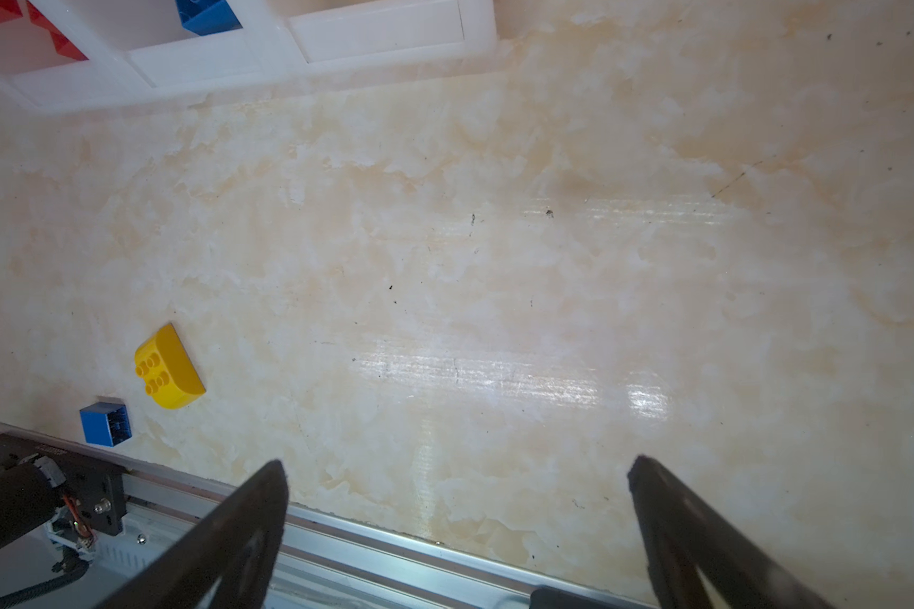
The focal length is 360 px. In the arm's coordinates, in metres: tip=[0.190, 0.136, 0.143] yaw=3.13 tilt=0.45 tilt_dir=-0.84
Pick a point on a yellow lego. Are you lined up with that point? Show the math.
Yellow lego: at (165, 368)
Spot straight below the gripper: (521, 333)
Gap right in the picture ≈ -0.284 m
Gap up in the picture ≈ -0.047 m
Picture right, in the arm's axes = (cos(yaw), sin(yaw)) = (cos(3.13), sin(3.13)) = (-1.000, 0.012)
Picture up, in the arm's axes = (-sin(yaw), cos(yaw)) = (-0.012, -1.000)
Move = gap right × picture right + gap up × picture up = -0.284 × (-1.000, 0.012) + (-0.047) × (-0.012, -1.000) = (0.285, 0.044) m
Goal = tip + move = (0.190, 0.136) + (0.285, 0.044) = (0.475, 0.180) m
Distance to move = √(0.285² + 0.044²) = 0.288 m
Lined up (within 0.02 m)? 0.288 ≥ 0.02, so no
